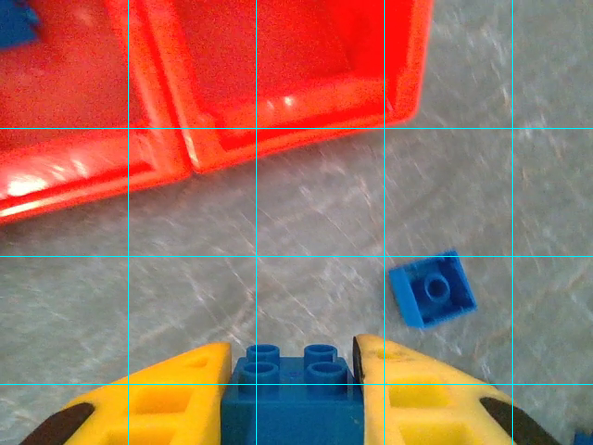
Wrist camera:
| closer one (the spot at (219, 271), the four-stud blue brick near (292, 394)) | four-stud blue brick near (292, 394) |
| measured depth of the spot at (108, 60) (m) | 0.202 |
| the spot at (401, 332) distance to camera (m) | 0.197 |
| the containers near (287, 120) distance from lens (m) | 0.173 |
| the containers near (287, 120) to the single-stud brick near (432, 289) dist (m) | 0.112 |
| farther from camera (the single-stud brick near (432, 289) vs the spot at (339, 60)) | spot at (339, 60) |
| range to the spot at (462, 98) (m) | 0.235 |
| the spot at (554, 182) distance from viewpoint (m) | 0.232 |
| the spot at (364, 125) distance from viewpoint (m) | 0.188 |
